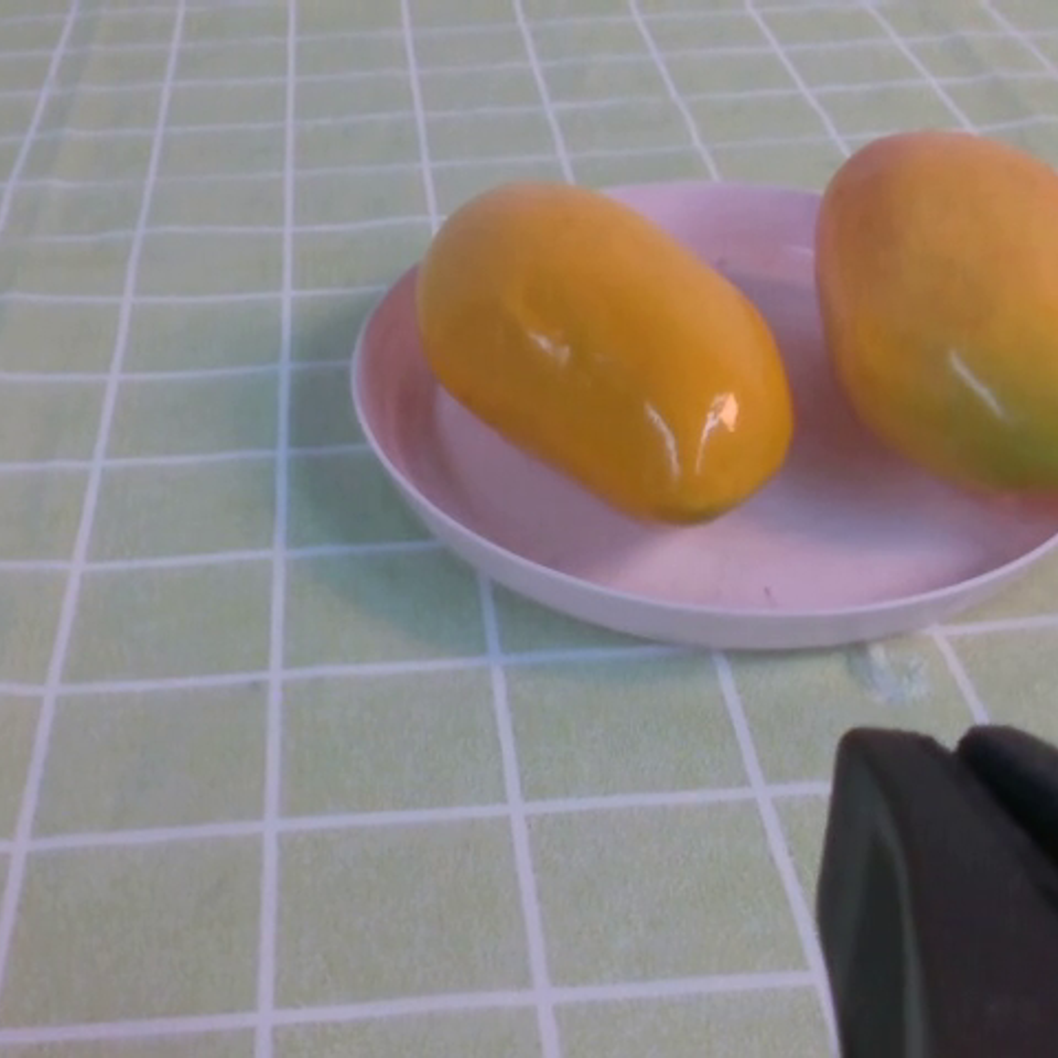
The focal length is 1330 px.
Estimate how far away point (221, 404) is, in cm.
37.0
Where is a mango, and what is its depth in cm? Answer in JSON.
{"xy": [576, 329], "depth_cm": 30.3}
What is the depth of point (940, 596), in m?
0.28
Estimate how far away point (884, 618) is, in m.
0.28
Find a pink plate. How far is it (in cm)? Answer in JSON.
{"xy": [856, 549], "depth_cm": 31.4}
